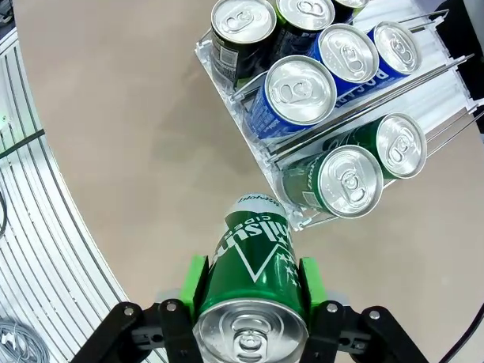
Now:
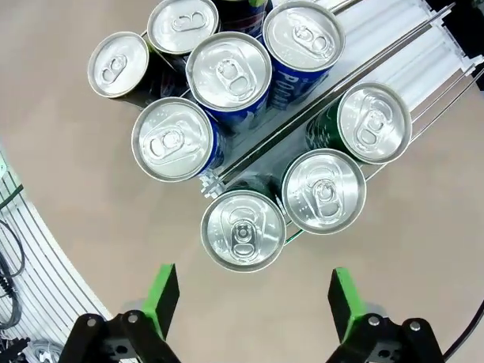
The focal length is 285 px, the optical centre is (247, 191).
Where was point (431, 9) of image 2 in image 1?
[450, 56]
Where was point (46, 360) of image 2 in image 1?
[7, 342]
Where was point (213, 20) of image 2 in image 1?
[329, 14]
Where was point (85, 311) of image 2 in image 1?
[66, 290]
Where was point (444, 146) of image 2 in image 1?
[447, 166]
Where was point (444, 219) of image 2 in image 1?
[443, 227]
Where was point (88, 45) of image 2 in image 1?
[157, 8]
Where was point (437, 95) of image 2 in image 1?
[447, 124]
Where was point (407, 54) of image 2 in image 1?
[428, 88]
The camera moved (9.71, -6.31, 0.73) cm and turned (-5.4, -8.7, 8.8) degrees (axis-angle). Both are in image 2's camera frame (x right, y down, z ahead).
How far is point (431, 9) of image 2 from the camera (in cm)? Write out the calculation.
In image 1: (450, 56)
Lens distortion: too large to triangulate
Estimated depth ~ 26.4 cm
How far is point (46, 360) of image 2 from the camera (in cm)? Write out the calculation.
In image 1: (7, 342)
Lens distortion: too large to triangulate
Estimated depth ~ 49.9 cm
